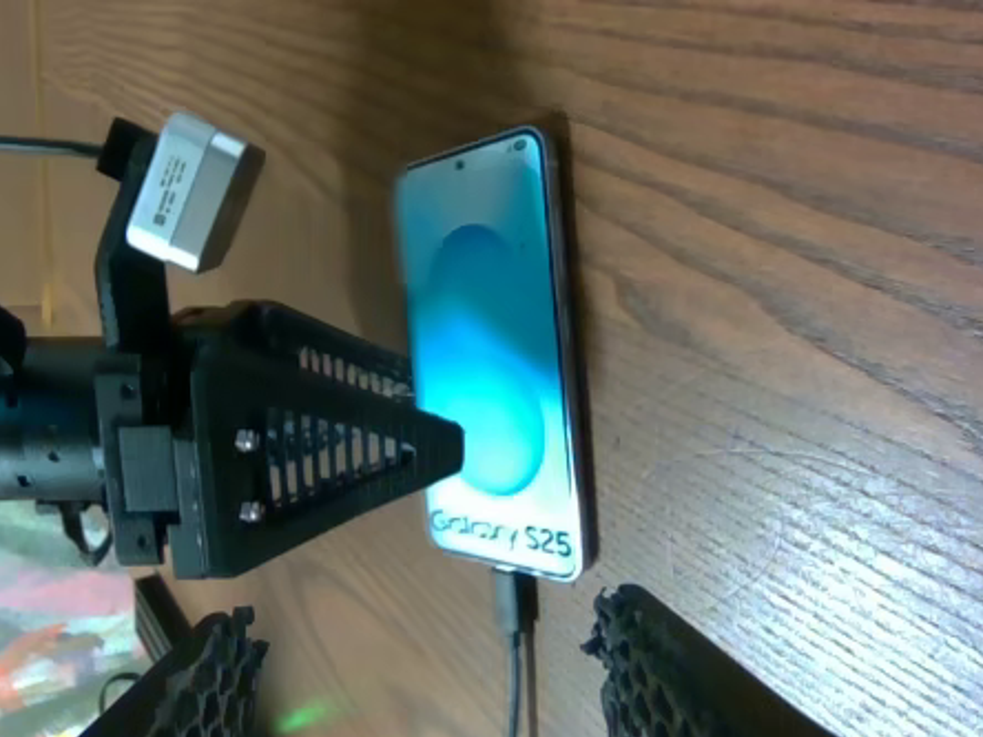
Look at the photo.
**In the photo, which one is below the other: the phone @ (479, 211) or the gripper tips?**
the gripper tips

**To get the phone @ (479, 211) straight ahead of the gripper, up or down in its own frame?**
up

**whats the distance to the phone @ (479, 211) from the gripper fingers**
17.4 centimeters

